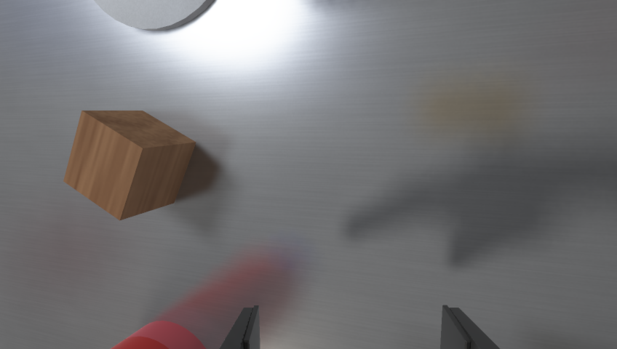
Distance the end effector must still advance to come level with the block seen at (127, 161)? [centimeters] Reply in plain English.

The block seen at (127, 161) lies ahead of the gripper tips, along the gripper axis, by 4.0 cm.

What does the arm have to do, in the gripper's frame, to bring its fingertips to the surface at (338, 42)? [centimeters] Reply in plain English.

To land the fingertips on the surface at (338, 42), translate the gripper 0.2 cm left, 8.6 cm up and 4.6 cm forward.

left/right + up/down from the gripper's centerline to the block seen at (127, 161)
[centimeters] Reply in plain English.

To aim the arm at the block seen at (127, 161), jog it 8.0 cm left and 4.3 cm up.

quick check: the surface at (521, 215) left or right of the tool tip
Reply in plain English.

The surface at (521, 215) is positioned to the gripper's right.

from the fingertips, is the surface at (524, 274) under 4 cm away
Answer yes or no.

no

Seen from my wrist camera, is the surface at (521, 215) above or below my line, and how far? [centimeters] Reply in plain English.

In the wrist view, the vertical jog that puts the tool tip in line with the surface at (521, 215) is 2.7 cm up.

